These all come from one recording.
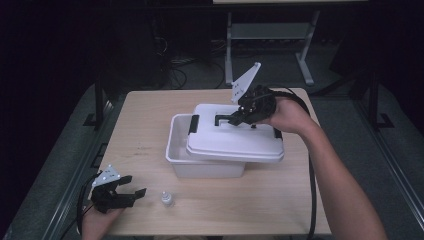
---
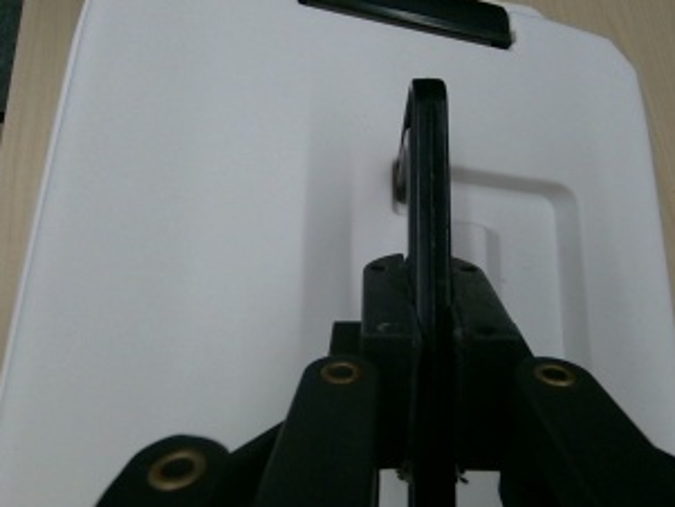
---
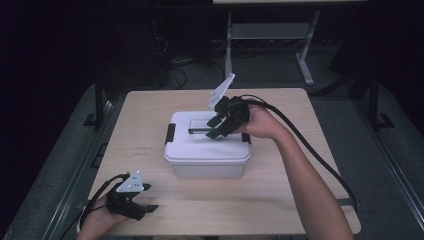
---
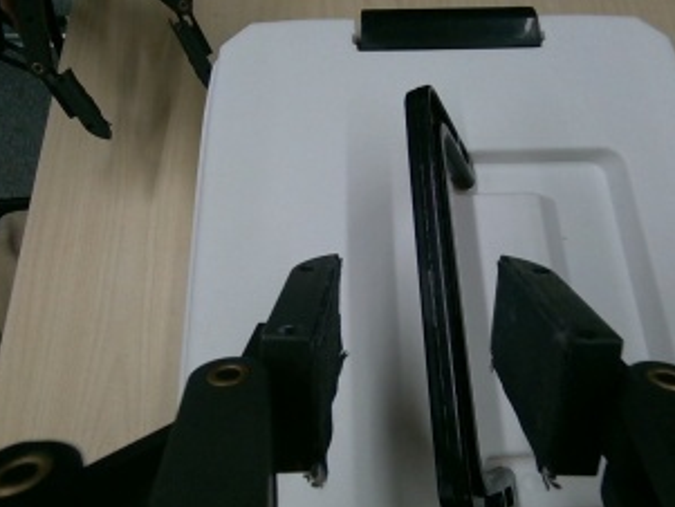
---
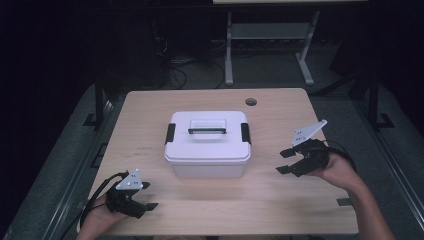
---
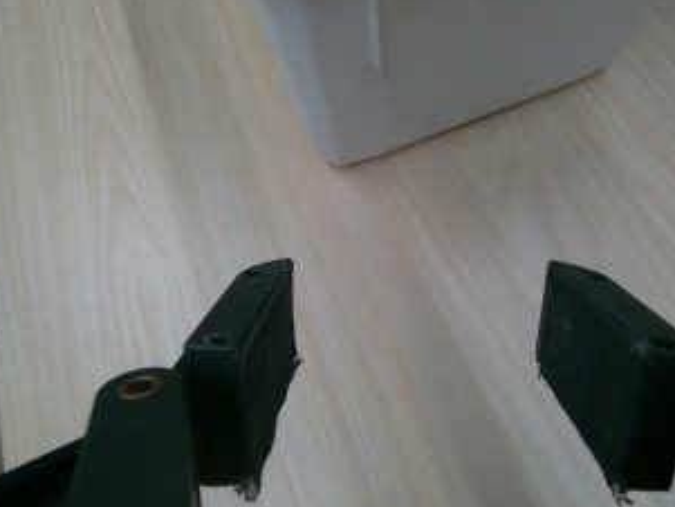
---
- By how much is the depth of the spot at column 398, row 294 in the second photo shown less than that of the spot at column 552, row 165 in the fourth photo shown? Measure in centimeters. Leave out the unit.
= 7.4
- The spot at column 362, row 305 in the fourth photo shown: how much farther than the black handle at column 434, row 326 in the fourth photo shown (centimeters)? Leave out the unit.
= 4.0
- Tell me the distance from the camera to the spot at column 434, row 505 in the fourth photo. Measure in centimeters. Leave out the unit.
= 12.7
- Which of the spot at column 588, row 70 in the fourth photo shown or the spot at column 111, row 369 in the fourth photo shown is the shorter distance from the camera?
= spot at column 588, row 70 in the fourth photo shown
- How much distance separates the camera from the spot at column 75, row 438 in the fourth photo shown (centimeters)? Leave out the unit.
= 27.5
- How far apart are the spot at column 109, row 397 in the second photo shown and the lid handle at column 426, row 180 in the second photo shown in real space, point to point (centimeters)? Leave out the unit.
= 10.7
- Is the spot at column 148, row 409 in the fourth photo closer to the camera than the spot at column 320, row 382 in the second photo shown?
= No
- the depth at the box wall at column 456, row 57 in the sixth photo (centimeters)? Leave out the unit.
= 18.7
